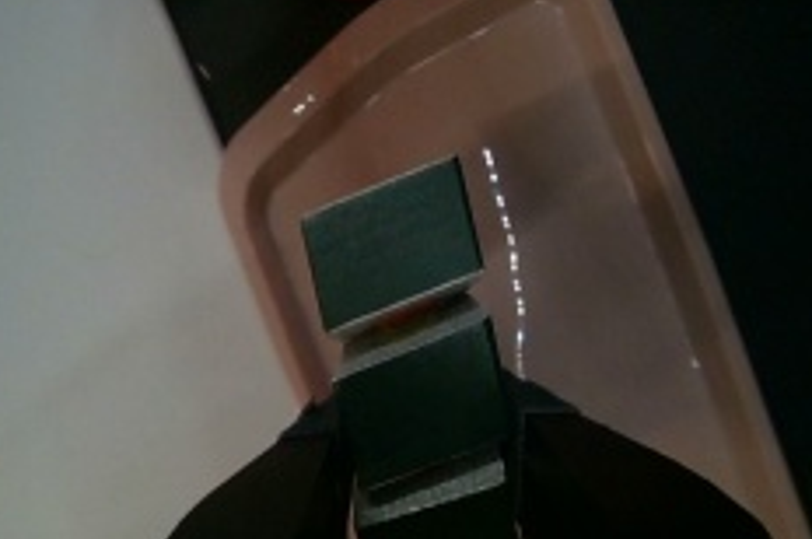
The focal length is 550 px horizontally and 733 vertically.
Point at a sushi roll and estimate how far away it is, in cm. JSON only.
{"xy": [397, 257], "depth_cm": 10.7}
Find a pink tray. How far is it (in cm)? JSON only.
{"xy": [631, 229], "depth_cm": 20.6}
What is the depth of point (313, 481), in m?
0.094
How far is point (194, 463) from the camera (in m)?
0.221
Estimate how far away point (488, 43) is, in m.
0.207
